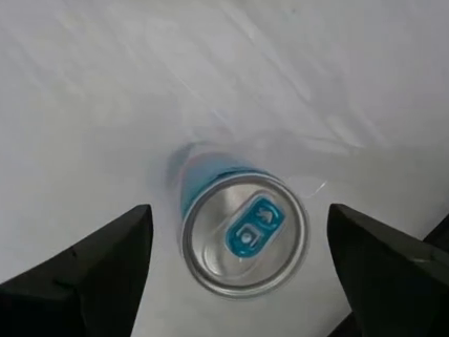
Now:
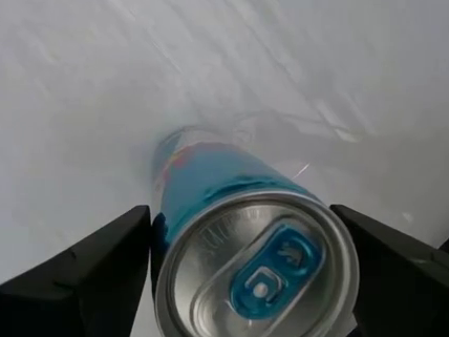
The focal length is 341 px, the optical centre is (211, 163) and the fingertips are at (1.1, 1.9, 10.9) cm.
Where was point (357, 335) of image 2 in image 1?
[349, 323]
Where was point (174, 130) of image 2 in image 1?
[188, 145]
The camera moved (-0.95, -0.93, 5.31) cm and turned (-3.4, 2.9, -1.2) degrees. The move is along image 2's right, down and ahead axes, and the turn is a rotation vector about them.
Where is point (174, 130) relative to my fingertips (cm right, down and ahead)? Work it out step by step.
In image 1: (188, 145)
Lens distortion: small
Without the rotation = (188, 145) rotated by (3.4, -2.9, 1.2) degrees = (171, 124)
Parallax in y = 124 - 130 = -6 px, too small to triangulate
Depth ≈ 20.8 cm
Right of the camera = (x - centre x) · depth / focal length = (174 - 211) · 20.8 / 341 = -2.3 cm
Down from the camera = (y - centre y) · depth / focal length = (130 - 163) · 20.8 / 341 = -2.0 cm
From the fingertips = (right, down, depth) - fingertips = (-2.3, -2.0, 20.8) - (1.1, 1.9, 10.9) = (-3.4, -3.9, 9.9) cm
Between the fingers? no
